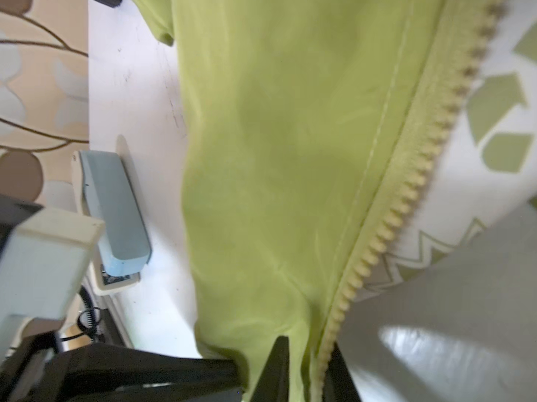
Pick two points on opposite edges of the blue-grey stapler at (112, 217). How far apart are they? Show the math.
Actual span ≈ 14.7 cm
Endpoints: (101, 150), (124, 288)
Span in pixels = √((124 - 101)² + (288 - 150)²) = 140 px
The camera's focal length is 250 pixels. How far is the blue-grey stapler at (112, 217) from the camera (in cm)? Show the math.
Depth = focal length × actual span / span in pixels = 250 × 14.7 / 140 = 26.2 cm
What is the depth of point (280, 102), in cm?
8.1
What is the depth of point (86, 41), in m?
0.431
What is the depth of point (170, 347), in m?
0.234
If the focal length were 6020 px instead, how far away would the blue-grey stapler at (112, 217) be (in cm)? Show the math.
Depth = focal length × actual span / span in pixels = 6020 × 14.7 / 140 = 632.1 cm
